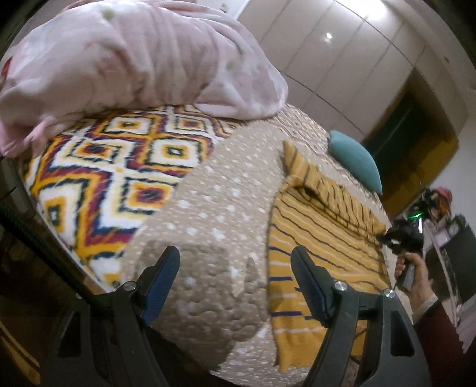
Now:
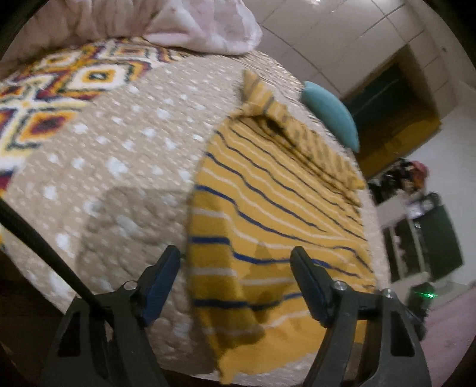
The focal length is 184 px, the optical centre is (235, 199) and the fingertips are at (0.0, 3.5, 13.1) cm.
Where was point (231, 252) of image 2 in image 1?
[293, 285]
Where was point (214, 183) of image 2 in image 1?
[277, 244]
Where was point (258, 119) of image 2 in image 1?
[298, 188]
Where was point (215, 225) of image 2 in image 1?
[282, 270]
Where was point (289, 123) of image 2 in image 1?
[322, 188]
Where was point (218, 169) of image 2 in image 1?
[279, 234]
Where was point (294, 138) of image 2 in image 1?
[327, 200]
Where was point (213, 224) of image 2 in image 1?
[281, 269]
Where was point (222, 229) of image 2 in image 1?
[286, 272]
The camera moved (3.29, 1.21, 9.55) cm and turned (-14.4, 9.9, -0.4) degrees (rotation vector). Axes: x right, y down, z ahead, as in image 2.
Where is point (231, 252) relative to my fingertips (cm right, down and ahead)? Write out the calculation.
In image 1: (293, 285)
Lens distortion: too large to triangulate
Estimated depth ≈ 11.8 cm
Right of the camera = (x - centre x) × depth / focal length = (231 - 235) × 11.8 / 184 = -0.3 cm
Down from the camera = (y - centre y) × depth / focal length = (252 - 199) × 11.8 / 184 = 3.4 cm
Offset = (right, down, depth) - fingertips = (-0.3, 3.4, 11.8) - (0.0, 3.5, 13.1) = (-0.3, -0.1, -1.3) cm
Between the fingers? yes
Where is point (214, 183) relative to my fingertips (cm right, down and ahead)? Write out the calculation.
In image 1: (277, 244)
Lens distortion: too large to triangulate
Estimated depth ≈ 15.3 cm
Right of the camera = (x - centre x) × depth / focal length = (214 - 235) × 15.3 / 184 = -1.7 cm
Down from the camera = (y - centre y) × depth / focal length = (183 - 199) × 15.3 / 184 = -1.3 cm
Offset = (right, down, depth) - fingertips = (-1.7, -1.3, 15.3) - (0.0, 3.5, 13.1) = (-1.7, -4.8, 2.2) cm
Between the fingers? no
